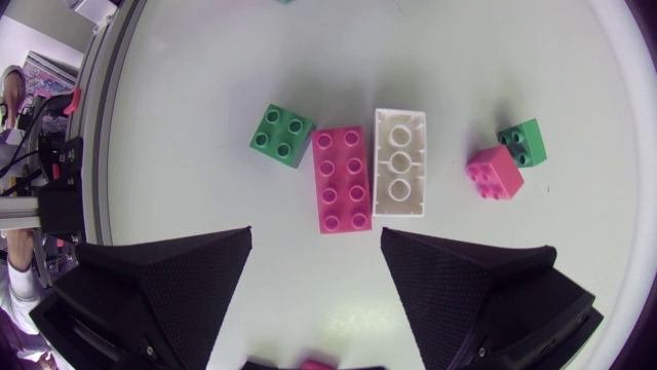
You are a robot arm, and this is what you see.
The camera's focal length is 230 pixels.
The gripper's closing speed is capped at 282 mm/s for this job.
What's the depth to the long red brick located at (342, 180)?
approximately 13.6 centimeters
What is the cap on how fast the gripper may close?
282 mm/s
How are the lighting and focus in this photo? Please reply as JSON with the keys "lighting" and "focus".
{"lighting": "bright, with soft shadows", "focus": "mostly clear"}
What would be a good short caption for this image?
Gripper above colourful toy bricks
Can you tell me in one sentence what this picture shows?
A wide-angle view past two black gripper fingers shows several pink, green and white toy bricks scattered on a pale surface.
